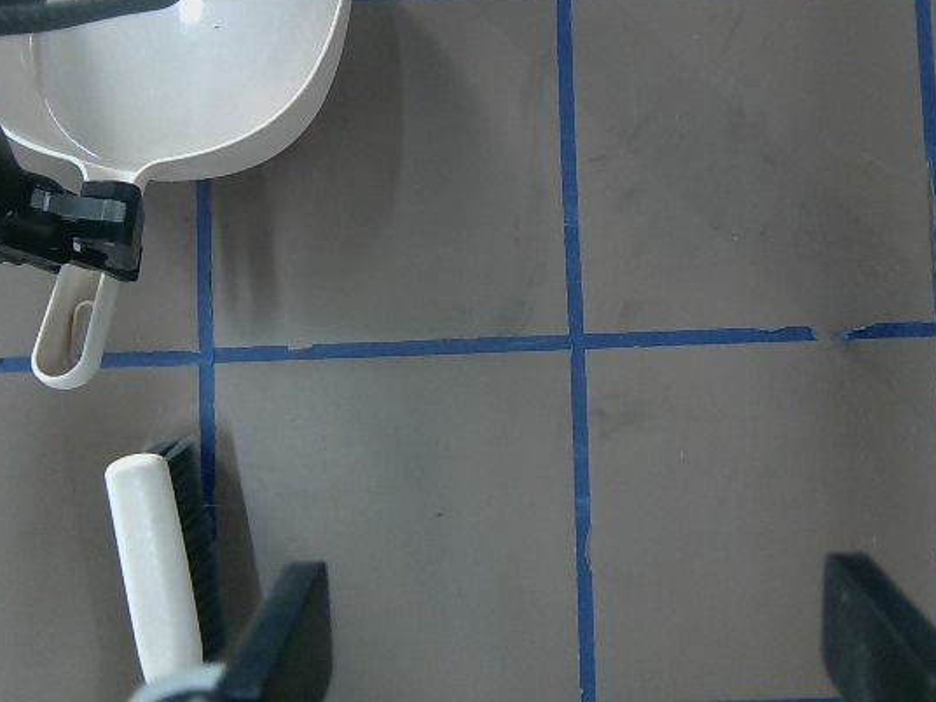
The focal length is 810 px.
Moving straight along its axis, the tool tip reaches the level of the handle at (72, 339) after 290mm.
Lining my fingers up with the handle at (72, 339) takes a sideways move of 257mm left.
